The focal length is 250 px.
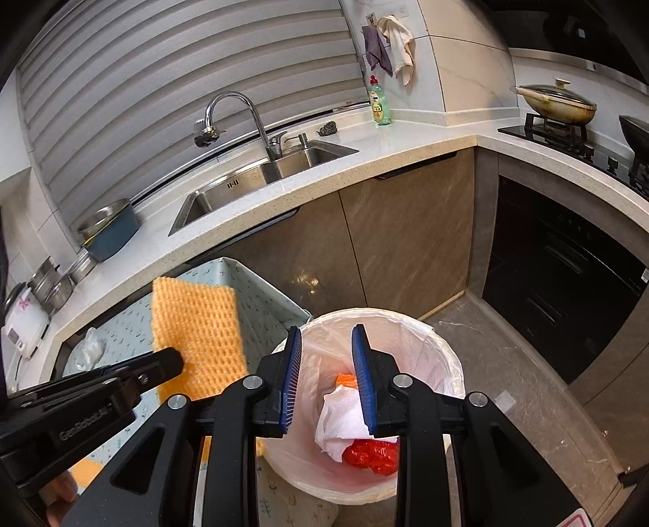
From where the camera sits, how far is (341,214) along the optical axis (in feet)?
2.041

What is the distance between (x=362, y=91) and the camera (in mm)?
985

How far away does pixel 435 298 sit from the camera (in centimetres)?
100.0

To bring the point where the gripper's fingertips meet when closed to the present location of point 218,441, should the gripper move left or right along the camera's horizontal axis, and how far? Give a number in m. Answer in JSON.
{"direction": "left", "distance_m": 0.032}

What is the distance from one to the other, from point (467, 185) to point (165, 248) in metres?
0.927

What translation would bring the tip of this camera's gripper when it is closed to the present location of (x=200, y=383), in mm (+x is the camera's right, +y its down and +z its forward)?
(-82, 35, 8)

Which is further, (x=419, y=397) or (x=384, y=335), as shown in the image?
(x=384, y=335)

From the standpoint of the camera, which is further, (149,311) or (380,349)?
(149,311)

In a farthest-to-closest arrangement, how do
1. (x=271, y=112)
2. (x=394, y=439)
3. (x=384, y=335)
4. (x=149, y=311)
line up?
(x=271, y=112)
(x=149, y=311)
(x=384, y=335)
(x=394, y=439)

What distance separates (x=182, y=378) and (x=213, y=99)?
0.824m

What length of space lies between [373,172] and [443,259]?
1.598 feet

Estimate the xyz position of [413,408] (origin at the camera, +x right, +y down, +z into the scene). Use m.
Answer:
(0.028, 0.043, 0.068)

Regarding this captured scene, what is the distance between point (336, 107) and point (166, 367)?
48.13 inches

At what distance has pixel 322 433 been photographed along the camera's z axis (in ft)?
1.027

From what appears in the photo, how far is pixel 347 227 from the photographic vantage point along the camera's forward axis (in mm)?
650

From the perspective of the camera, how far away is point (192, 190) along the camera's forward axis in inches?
36.34

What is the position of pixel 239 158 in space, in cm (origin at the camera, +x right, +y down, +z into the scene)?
(-36.2, -48.2, 93.6)

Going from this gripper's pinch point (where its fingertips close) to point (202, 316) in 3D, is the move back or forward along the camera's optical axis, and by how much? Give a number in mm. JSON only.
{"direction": "forward", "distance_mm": 33}

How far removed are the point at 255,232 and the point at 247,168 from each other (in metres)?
0.515

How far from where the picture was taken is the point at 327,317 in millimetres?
346

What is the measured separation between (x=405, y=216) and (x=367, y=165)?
0.218 metres

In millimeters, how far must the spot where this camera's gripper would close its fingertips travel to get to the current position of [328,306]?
661

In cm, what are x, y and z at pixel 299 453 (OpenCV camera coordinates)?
(-3.6, 24.3, 27.5)

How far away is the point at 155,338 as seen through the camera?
0.134 meters

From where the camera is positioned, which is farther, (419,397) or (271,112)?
(271,112)

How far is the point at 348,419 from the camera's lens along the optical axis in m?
0.318

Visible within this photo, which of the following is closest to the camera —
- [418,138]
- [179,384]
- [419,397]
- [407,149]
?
[419,397]
